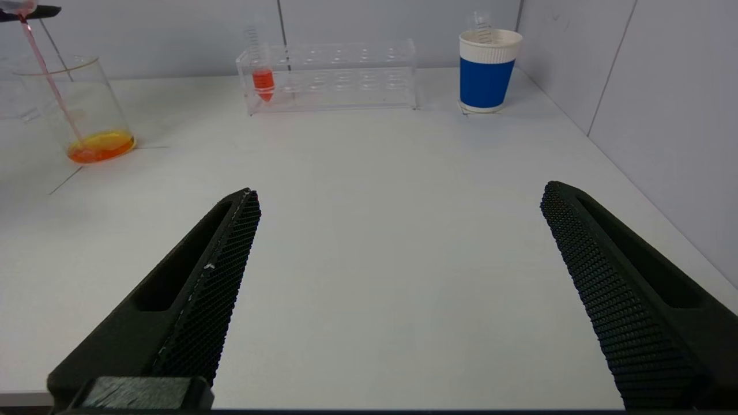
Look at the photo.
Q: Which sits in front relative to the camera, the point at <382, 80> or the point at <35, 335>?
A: the point at <35, 335>
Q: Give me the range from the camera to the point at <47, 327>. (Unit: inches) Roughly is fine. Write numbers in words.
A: ten inches
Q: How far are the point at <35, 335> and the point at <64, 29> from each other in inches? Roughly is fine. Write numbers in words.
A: twenty-four inches
